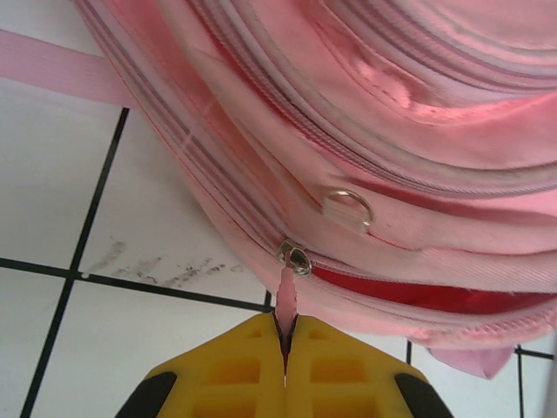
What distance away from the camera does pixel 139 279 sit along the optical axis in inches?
6.80

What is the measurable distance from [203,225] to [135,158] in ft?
0.166

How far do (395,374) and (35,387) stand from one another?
16.1cm

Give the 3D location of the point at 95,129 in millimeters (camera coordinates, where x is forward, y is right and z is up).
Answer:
(180, -96, 43)

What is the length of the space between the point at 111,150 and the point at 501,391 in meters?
0.297

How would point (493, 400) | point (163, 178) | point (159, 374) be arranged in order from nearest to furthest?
1. point (159, 374)
2. point (163, 178)
3. point (493, 400)

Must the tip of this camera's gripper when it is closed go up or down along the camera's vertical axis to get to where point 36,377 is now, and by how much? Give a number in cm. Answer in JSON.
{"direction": "down", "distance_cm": 3.9}

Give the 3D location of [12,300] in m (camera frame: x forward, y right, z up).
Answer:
(0.153, -0.118, -0.040)

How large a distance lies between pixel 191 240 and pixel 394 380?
0.142 meters

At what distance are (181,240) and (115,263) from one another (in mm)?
34

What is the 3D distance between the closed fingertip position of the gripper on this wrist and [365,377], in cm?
3.3

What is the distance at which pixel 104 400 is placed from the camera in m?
0.157

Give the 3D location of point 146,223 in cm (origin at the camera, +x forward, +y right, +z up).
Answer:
(18.0, -6.8, -0.6)

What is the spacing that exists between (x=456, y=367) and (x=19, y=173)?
0.280 metres

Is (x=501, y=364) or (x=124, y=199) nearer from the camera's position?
(x=124, y=199)

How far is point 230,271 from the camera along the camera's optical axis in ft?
0.623

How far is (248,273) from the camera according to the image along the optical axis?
0.630ft

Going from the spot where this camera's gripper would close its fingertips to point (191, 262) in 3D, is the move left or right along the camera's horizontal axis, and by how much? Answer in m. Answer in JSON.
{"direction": "left", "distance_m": 0.047}

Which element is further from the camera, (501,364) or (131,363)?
(501,364)

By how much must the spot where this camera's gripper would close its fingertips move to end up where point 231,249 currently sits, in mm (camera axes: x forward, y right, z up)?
(99, -27, 13)

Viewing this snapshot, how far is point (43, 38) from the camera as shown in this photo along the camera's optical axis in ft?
0.594

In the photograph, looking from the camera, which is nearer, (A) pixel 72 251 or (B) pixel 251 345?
(B) pixel 251 345

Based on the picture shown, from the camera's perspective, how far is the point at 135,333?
6.57 inches

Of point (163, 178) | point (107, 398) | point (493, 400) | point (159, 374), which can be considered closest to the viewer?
point (159, 374)

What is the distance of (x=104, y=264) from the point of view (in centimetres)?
16.9

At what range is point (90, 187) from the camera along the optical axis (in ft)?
0.570

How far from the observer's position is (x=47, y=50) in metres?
0.180
